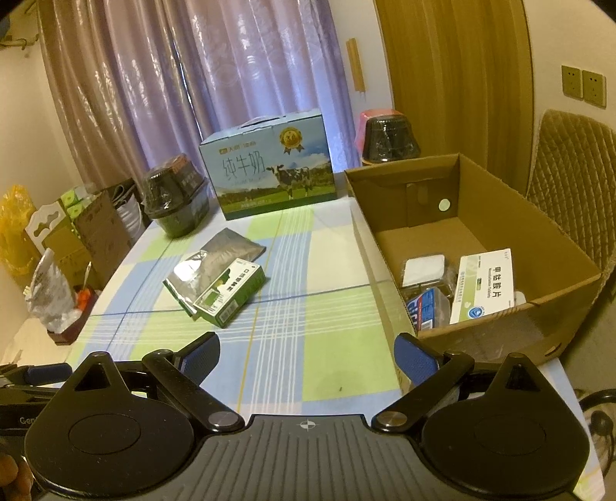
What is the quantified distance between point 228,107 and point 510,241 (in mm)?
1474

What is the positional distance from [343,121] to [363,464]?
155.8cm

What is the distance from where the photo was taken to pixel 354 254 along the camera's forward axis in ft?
1.580

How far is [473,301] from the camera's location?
273 millimetres

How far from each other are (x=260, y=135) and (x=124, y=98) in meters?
1.372

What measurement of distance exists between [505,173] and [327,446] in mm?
1020

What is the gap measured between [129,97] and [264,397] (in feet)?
5.709

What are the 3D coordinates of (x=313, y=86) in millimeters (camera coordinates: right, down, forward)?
(40, -912, 1257)

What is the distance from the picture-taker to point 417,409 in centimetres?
6.1

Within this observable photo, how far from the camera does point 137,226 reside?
1487mm

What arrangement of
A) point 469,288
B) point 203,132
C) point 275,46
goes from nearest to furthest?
point 469,288, point 275,46, point 203,132

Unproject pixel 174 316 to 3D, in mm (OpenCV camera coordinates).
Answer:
(-225, 84, 455)

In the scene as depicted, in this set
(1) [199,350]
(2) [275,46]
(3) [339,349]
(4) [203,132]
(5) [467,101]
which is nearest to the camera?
(1) [199,350]

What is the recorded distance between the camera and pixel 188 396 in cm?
6.6

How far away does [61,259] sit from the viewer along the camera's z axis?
0.985 meters

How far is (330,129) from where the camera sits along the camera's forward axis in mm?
1398

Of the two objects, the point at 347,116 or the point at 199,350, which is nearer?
the point at 199,350

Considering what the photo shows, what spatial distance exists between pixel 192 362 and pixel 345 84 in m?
1.519

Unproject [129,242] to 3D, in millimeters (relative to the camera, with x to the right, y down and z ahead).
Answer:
(-992, -139, 1413)

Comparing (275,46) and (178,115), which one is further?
(178,115)

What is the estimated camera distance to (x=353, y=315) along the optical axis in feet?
1.253

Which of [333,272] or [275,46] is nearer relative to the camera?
[333,272]

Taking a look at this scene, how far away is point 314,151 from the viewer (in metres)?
0.571
